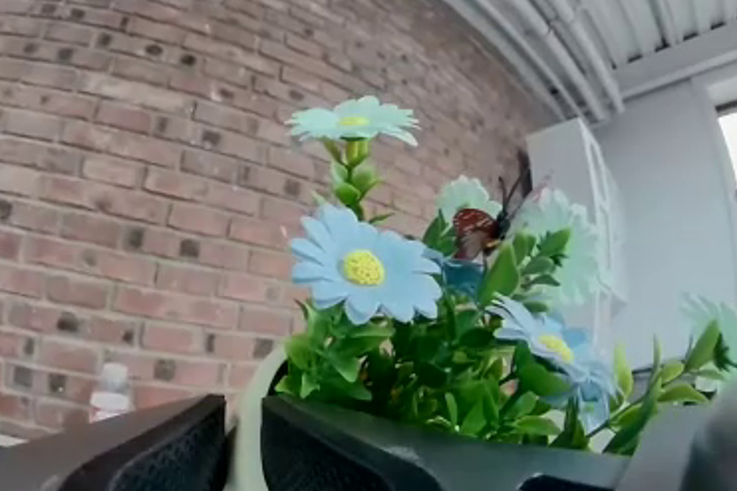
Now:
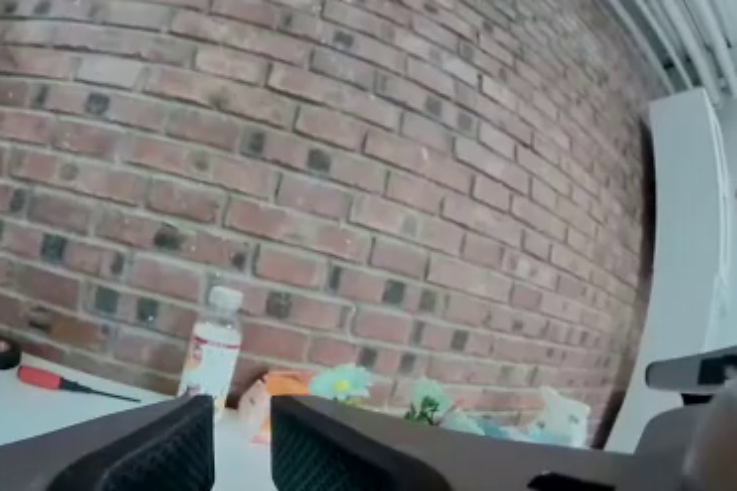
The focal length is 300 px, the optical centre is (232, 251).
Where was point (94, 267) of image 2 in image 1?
[10, 350]
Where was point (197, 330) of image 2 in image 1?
[93, 400]
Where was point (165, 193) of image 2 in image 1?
[63, 286]
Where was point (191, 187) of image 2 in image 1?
[84, 280]
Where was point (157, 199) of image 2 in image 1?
[57, 292]
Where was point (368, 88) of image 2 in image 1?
[232, 180]
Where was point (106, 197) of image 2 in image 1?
[14, 292]
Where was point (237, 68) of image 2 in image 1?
[118, 174]
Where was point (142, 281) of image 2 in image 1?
[50, 359]
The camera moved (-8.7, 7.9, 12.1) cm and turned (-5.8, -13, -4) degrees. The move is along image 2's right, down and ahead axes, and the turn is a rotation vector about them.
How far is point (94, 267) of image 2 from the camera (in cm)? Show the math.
Match in image 1: (10, 350)
Lens distortion: too large to triangulate
Estimated depth: about 43.3 cm
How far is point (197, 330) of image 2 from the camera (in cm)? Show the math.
Match in image 1: (93, 400)
Lens distortion: too large to triangulate
Estimated depth: about 35.8 cm
